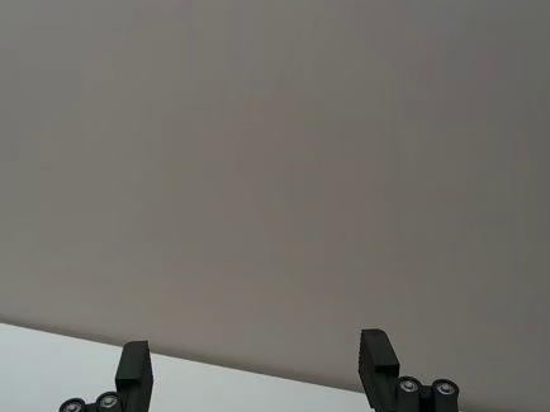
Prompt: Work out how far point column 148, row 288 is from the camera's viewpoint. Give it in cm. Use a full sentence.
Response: The distance between the lens and point column 148, row 288 is 46.6 cm.

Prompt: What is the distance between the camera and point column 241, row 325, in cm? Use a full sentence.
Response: Point column 241, row 325 lies at roughly 46.2 cm from the camera.

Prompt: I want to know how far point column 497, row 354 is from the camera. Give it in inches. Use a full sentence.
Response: The estimated depth of point column 497, row 354 from the camera is 17.1 in.

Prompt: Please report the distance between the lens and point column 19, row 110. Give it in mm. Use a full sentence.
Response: Point column 19, row 110 has a depth from the camera of 436 mm.

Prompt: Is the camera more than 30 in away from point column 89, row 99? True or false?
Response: False.

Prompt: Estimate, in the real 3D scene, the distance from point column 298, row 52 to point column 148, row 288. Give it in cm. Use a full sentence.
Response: In the real scene, point column 298, row 52 and point column 148, row 288 are separated by 25.2 cm, point to point.

